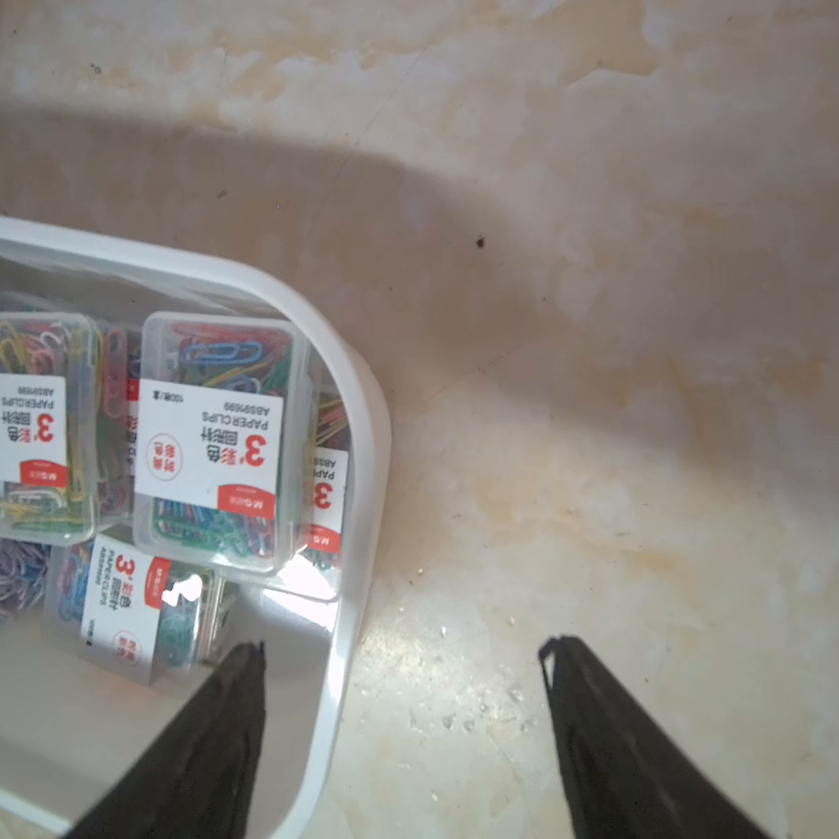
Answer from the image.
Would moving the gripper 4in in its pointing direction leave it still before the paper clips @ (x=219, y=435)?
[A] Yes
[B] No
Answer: B
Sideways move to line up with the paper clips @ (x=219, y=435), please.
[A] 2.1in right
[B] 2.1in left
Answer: B
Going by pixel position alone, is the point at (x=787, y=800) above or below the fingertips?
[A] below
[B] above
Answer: A
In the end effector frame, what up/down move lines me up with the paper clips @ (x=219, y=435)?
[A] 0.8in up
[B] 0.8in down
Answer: A
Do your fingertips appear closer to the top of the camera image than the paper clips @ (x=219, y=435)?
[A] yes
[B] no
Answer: B
